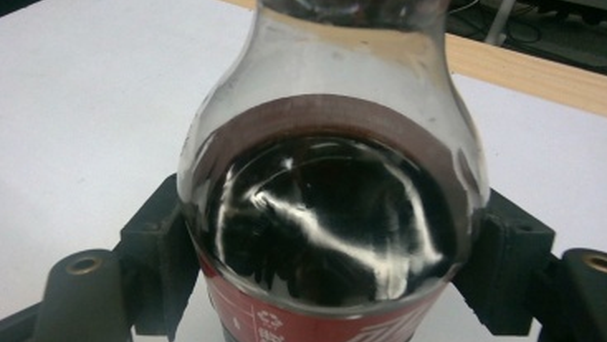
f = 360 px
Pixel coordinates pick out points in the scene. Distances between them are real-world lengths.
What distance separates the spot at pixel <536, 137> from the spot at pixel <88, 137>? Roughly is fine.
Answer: 29 centimetres
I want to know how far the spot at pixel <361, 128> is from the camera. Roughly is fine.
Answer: 6 centimetres
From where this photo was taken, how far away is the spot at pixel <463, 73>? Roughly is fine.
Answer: 30 centimetres
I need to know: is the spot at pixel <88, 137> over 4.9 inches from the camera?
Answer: yes
